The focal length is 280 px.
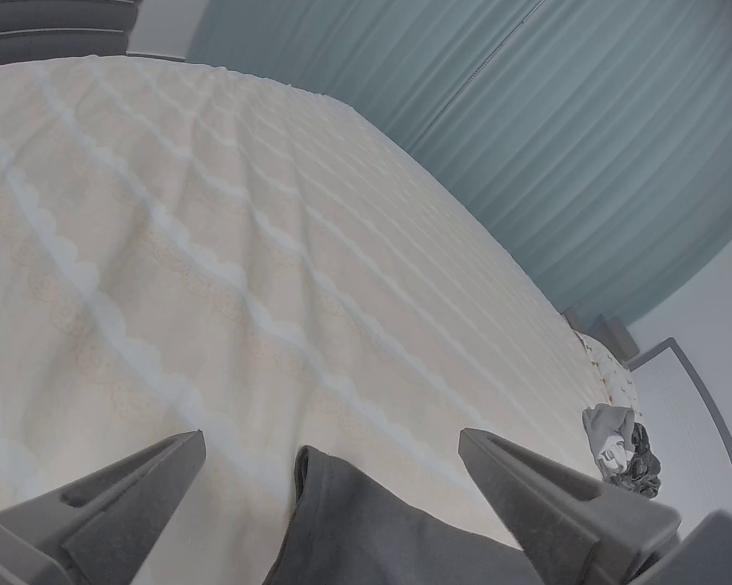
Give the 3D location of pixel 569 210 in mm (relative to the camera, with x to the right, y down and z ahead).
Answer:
(1083, -428, 1296)

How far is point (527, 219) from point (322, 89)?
1296 millimetres

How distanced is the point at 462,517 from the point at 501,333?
1.140ft

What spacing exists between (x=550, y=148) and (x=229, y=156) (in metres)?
1.518

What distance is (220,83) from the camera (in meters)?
0.394

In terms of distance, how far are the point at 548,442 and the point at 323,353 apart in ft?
1.291

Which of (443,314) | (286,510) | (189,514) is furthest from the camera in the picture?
(443,314)

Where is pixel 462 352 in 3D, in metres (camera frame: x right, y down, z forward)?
(0.118, 0.071, 0.330)

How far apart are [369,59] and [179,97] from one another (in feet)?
4.326

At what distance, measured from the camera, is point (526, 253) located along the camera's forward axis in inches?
58.26

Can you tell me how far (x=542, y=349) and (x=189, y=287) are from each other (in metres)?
0.717

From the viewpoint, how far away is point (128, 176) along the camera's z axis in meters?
0.159

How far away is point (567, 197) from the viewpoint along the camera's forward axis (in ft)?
4.162

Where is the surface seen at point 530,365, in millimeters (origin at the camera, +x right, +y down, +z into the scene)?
(307, 132, 479)

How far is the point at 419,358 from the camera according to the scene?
264 mm

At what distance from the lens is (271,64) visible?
1297 mm

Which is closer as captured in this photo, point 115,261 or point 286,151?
point 115,261

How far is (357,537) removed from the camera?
12.0 centimetres

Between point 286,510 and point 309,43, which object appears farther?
point 309,43

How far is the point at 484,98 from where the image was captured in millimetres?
1157

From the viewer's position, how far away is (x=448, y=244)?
579mm

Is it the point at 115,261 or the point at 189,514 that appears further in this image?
the point at 115,261

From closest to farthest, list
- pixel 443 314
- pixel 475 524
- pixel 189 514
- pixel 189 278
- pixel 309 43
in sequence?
pixel 189 514, pixel 189 278, pixel 475 524, pixel 443 314, pixel 309 43
